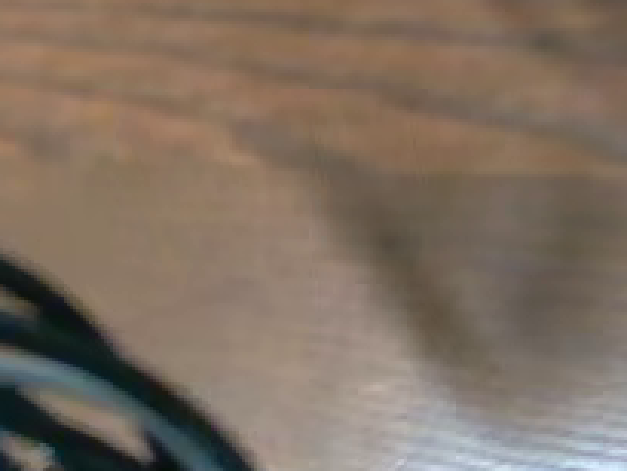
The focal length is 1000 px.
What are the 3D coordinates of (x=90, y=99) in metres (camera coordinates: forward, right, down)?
(0.297, -0.068, -0.042)

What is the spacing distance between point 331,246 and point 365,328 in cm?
2.2

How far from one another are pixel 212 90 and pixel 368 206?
5.7 cm

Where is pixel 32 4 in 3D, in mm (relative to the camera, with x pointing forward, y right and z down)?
(311, -90, -75)

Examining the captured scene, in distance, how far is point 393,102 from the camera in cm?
24.9

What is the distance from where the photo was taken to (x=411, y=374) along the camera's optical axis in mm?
246

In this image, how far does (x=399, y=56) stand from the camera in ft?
0.813

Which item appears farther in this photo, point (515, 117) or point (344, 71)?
point (344, 71)

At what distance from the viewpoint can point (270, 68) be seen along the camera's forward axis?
0.266 metres

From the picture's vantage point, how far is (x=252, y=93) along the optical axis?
26.9 cm

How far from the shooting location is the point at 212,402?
27.5cm

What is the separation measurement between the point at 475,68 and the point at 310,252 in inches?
2.37

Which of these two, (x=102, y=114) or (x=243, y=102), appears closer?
(x=243, y=102)

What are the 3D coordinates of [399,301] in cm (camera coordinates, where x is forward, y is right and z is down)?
(24.7, 1.9, 1.6)

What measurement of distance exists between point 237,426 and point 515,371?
0.253 feet

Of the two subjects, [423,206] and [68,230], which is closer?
[423,206]

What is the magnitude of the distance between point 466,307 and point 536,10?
0.222ft

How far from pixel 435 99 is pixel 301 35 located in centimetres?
4.1

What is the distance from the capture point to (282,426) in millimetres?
263

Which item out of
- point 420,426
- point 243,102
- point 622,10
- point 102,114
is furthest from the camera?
point 102,114

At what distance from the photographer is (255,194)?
0.268 meters

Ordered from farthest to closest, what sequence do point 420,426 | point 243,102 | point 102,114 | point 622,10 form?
point 102,114 → point 243,102 → point 420,426 → point 622,10

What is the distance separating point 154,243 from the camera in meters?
0.285
